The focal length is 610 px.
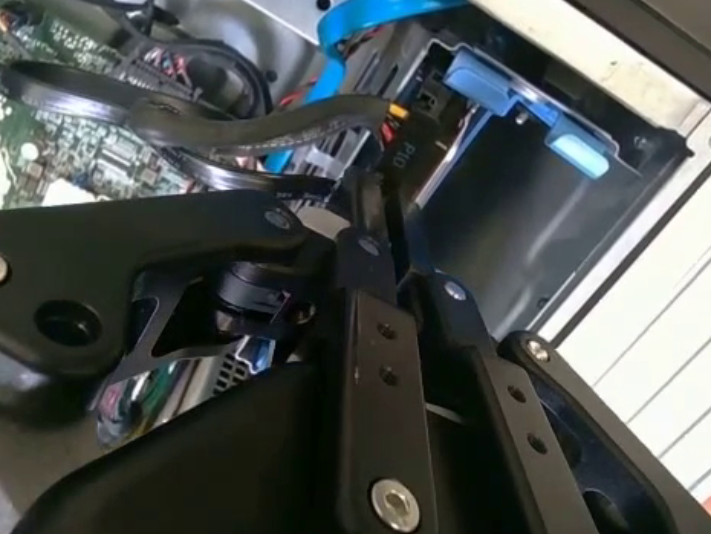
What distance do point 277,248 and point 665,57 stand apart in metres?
0.10

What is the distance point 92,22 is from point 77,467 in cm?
26.8

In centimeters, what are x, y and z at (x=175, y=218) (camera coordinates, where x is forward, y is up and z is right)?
(9.9, 0.8, -3.0)

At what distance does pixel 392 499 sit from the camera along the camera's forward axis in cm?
6.8

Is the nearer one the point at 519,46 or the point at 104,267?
the point at 104,267

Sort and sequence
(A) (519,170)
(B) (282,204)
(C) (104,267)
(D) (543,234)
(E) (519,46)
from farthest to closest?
1. (A) (519,170)
2. (D) (543,234)
3. (E) (519,46)
4. (B) (282,204)
5. (C) (104,267)

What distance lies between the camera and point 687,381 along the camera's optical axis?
0.38 metres

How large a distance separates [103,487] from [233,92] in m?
0.26

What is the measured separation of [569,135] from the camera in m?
0.15

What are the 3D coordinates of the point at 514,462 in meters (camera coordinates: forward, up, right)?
(0.080, -0.025, 0.021)

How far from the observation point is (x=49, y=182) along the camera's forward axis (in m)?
0.31

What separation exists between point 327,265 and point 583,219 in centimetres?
10.0

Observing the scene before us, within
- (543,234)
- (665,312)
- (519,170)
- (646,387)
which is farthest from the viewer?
(646,387)

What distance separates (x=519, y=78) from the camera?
0.492ft

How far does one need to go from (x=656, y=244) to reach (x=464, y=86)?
23.9cm

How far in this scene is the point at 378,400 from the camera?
80mm

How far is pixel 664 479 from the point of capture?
97 mm

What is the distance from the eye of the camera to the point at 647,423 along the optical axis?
1.298 ft

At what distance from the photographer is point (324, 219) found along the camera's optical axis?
0.14 metres

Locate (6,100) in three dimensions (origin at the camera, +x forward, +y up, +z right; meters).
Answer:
(0.287, 0.081, -0.170)

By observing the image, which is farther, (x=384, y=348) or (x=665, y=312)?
(x=665, y=312)

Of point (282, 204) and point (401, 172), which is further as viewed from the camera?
point (401, 172)

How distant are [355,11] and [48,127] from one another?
0.22m
